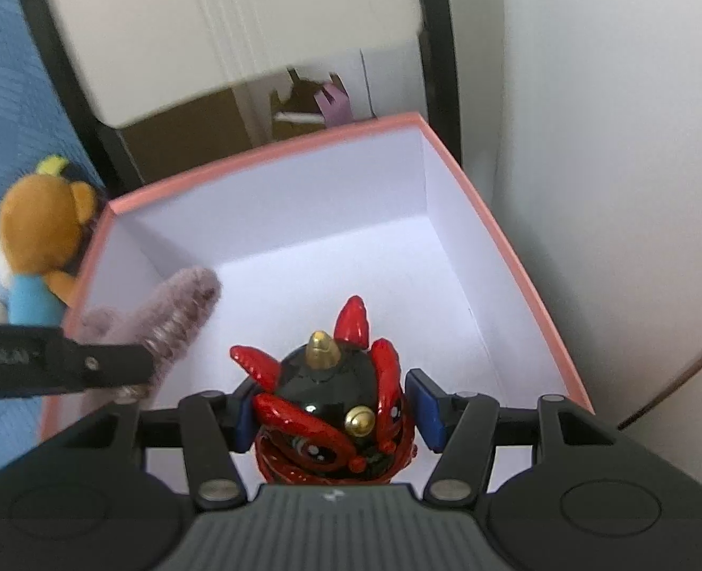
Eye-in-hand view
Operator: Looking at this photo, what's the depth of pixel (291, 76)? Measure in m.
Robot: 0.843 m
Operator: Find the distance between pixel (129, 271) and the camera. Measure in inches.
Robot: 12.5 in
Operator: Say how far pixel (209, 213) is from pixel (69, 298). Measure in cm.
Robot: 16.9 cm
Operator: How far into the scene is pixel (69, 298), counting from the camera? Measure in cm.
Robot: 30.8 cm
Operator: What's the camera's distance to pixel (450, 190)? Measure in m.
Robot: 0.290 m
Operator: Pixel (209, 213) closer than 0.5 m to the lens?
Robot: yep
